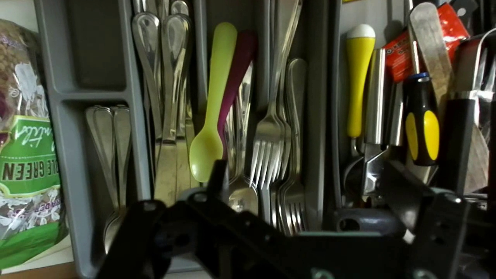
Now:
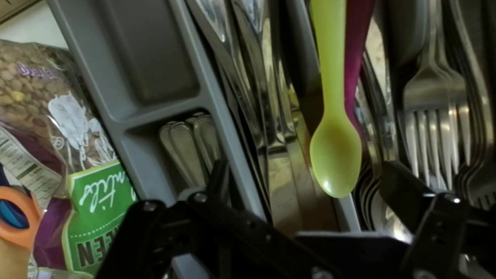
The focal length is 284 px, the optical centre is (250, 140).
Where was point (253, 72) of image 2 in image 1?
[165, 87]
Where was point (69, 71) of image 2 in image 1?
[32, 48]
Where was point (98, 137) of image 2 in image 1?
[40, 98]
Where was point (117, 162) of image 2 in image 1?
[48, 120]
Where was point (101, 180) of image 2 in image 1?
[34, 127]
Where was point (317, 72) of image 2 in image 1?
[205, 99]
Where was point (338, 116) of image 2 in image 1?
[212, 130]
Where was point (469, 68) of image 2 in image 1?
[293, 124]
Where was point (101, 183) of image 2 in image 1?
[34, 129]
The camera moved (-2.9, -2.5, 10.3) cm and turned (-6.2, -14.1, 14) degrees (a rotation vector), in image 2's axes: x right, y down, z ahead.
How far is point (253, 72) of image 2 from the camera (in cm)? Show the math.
In image 1: (165, 87)
Lens distortion: small
With the camera's turn undone = (165, 87) rotated by (6.2, 14.1, -14) degrees = (222, 71)
Disparity in x = 222 - 253 = -31 px
Pixels from centre = 222 - 250 = -28 px
Depth = (focal length * move right - pixels from centre * move ahead) / disparity = (284 * (-2.9) - (-28) * 10.3) / (-31) = (-823.6 - (-288.4)) / (-31) = -535.2 / (-31) = 17.3 cm
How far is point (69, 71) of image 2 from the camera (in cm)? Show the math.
In image 1: (32, 48)
Lens distortion: small
With the camera's turn undone = (32, 48) rotated by (6.2, 14.1, -14) degrees = (106, 71)
Disparity in x = 106 - 69 = 37 px
Pixels from centre = 106 - 250 = -144 px
Depth = (focal length * move right - pixels from centre * move ahead) / disparity = (284 * (-2.9) - (-144) * 10.3) / 37 = (-823.6 - (-1483.2)) / 37 = 659.6 / 37 = 17.8 cm
